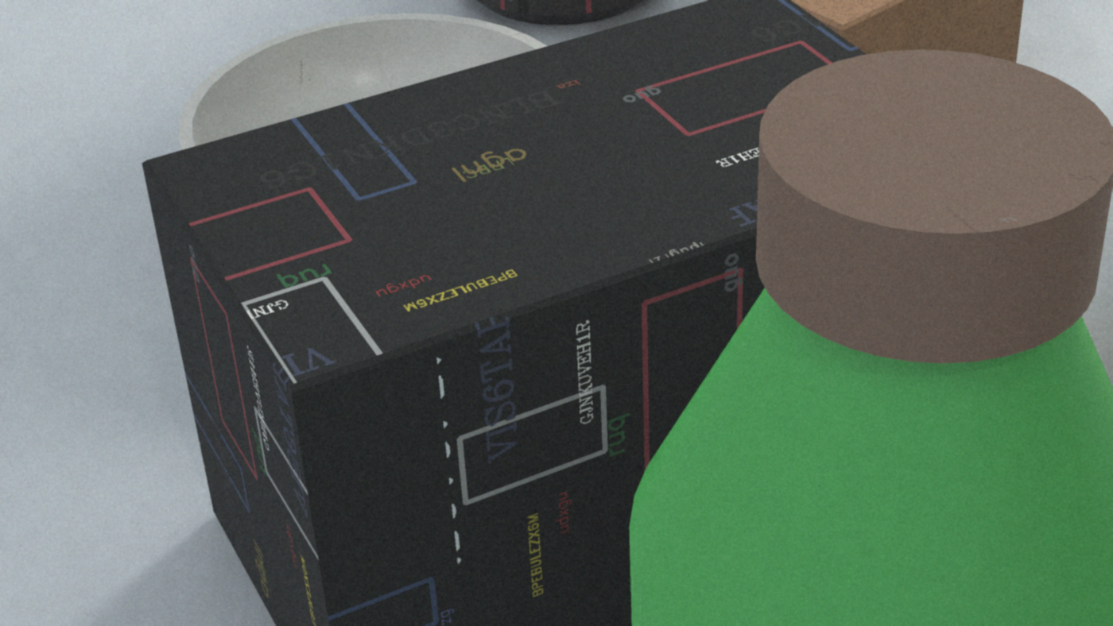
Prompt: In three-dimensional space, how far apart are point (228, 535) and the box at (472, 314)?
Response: It comes to 9.9 centimeters.

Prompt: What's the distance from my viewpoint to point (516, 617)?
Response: It's about 29.6 centimeters away.

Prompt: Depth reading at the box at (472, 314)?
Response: Estimated at 26.2 centimeters.

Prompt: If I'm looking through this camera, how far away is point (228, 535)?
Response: 33.9 centimeters, roughly.

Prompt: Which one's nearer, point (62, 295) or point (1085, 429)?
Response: point (1085, 429)

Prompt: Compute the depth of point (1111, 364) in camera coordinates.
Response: It's about 37.1 centimeters away.

